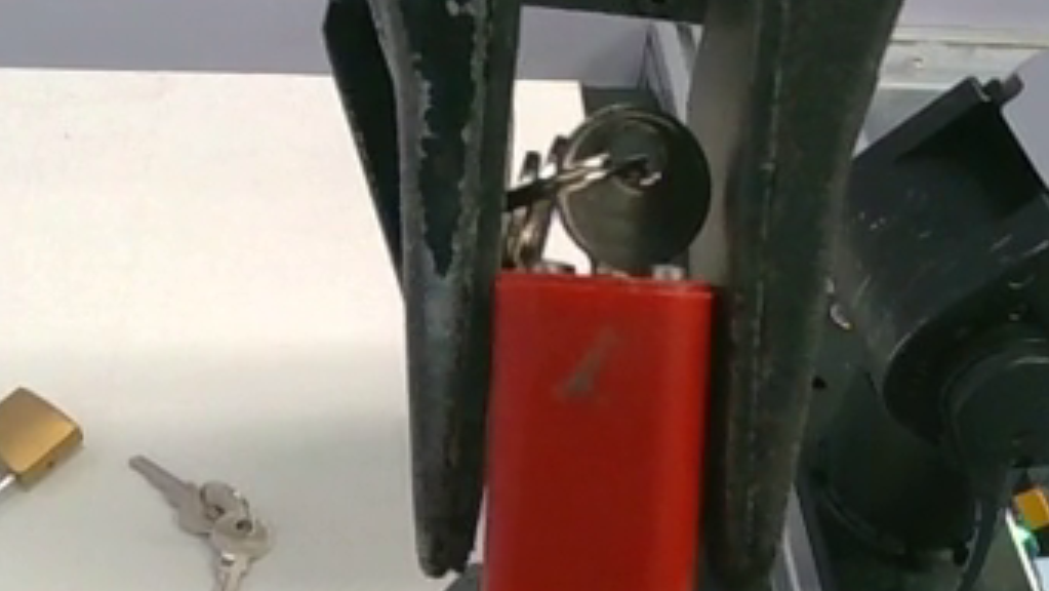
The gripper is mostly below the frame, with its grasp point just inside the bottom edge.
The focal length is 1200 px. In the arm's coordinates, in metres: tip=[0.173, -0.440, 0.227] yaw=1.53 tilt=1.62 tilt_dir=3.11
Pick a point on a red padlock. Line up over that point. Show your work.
Red padlock: pixel (598, 358)
Where the gripper would land: (551, 587)
Gap right in the image: about -0.001 m
Gap up in the image: about -0.020 m (as if seen from straight overhead; perspective puts the point's pixel above the landing spot)
Image right, in the arm's axes = (cos(yaw), sin(yaw)) = (cos(1.53), sin(1.53)) = (0.041, 0.999)
Image up, in the arm's axes = (-sin(yaw), cos(yaw)) = (-0.999, 0.041)
Move = gap right * image right + gap up * image up = -0.001 * (0.041, 0.999) + (-0.020) * (-0.999, 0.041) = (0.020, -0.002) m
Goal = tip + move = (0.173, -0.440) + (0.020, -0.002) = (0.193, -0.442) m
Distance to move = sqrt(0.020^2 + (-0.002)^2) = 0.02010 m
Lined up before moving (within 0.02 m)? 0.02010 >= 0.02, so no
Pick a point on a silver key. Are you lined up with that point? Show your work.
Silver key: pixel (238, 537)
Where the gripper would land: (551, 587)
Gap right in the image: about -0.089 m
Gap up in the image: about 0.156 m
Image right, in the arm's axes = (cos(yaw), sin(yaw)) = (cos(1.53), sin(1.53)) = (0.041, 0.999)
Image up, in the arm's axes = (-sin(yaw), cos(yaw)) = (-0.999, 0.041)
Move = gap right * image right + gap up * image up = -0.089 * (0.041, 0.999) + 0.156 * (-0.999, 0.041) = (-0.159, -0.083) m
Goal = tip + move = (0.173, -0.440) + (-0.159, -0.083) = (0.014, -0.523) m
Distance to move = sqrt((-0.159)^2 + (-0.083)^2) = 0.179 m
Lined up (within 0.02 m)? 0.179 >= 0.02, so no
